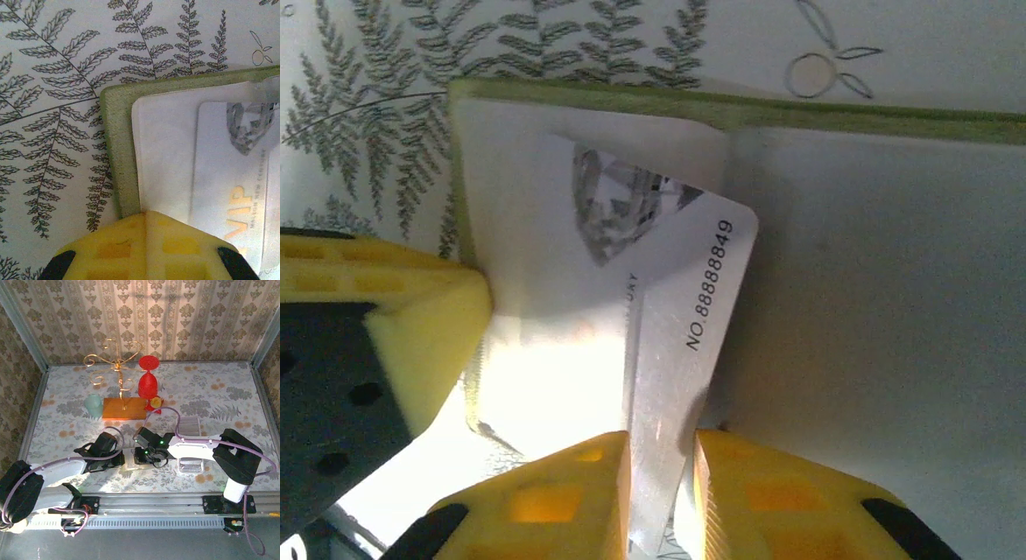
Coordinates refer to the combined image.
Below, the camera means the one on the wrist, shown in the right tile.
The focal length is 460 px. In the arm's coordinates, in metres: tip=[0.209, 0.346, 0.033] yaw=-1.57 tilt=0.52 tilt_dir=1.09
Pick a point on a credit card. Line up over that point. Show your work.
Credit card: at (688, 315)
Going straight down, the gripper lands at: (681, 430)
Gap right in the image ≈ 0.003 m
Gap up in the image ≈ 0.028 m
Image right, in the arm's axes = (cos(yaw), sin(yaw)) = (cos(-1.57), sin(-1.57)) = (0.001, -1.000)
Image up, in the arm's axes = (-sin(yaw), cos(yaw)) = (1.000, 0.001)
Move = gap right · image right + gap up · image up = 0.003 · (0.001, -1.000) + 0.028 · (1.000, 0.001) = (0.028, -0.003) m
Goal = tip + move = (0.209, 0.346) + (0.028, -0.003) = (0.237, 0.343) m
Length of the move = √(0.028² + (-0.003)²) = 0.028 m
Lined up before the move (within 0.02 m)? 0.028 ≥ 0.02, so no
